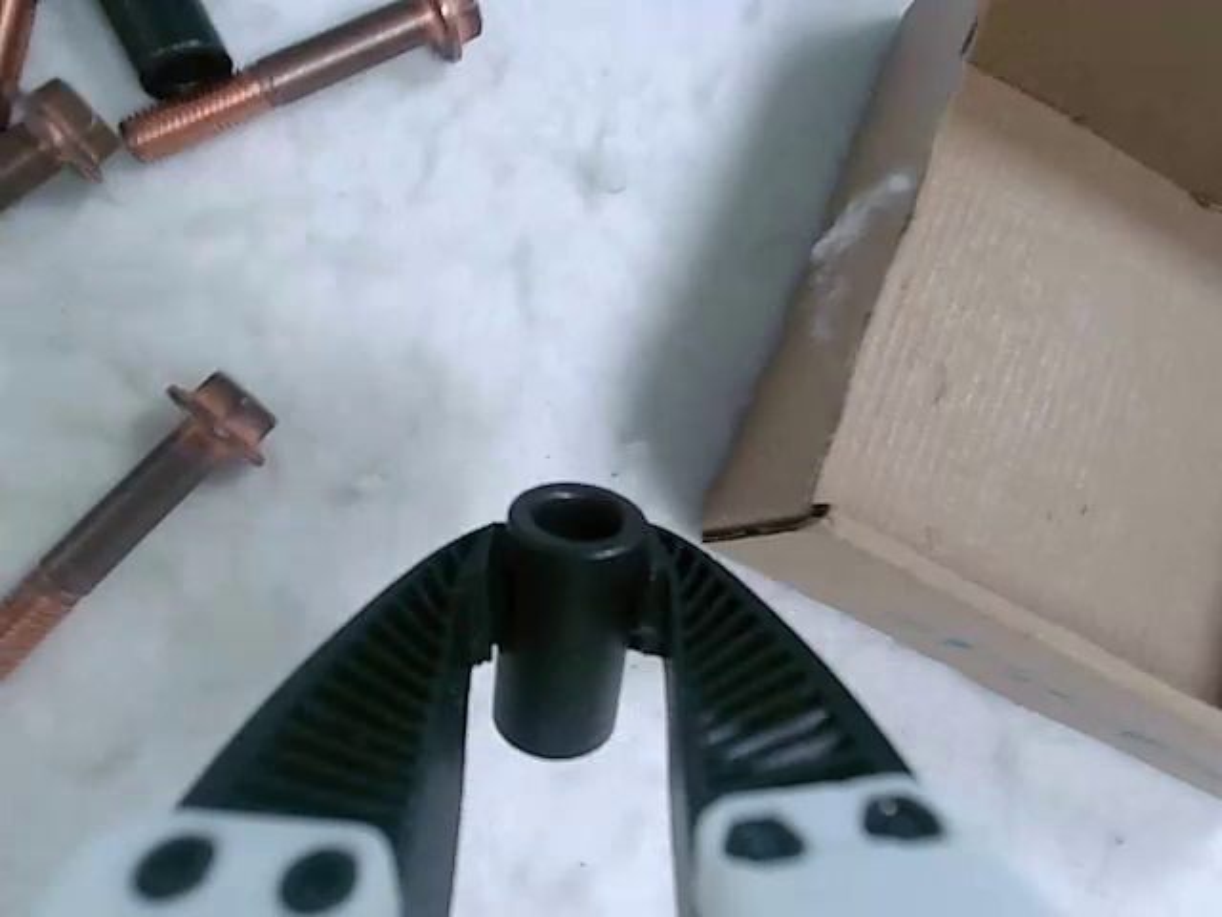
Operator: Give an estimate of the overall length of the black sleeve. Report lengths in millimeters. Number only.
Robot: 41
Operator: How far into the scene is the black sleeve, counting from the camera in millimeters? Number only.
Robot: 116
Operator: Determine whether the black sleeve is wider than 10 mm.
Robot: yes
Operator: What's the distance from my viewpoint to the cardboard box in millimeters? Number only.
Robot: 199
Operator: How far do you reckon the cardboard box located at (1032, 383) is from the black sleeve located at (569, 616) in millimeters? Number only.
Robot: 136
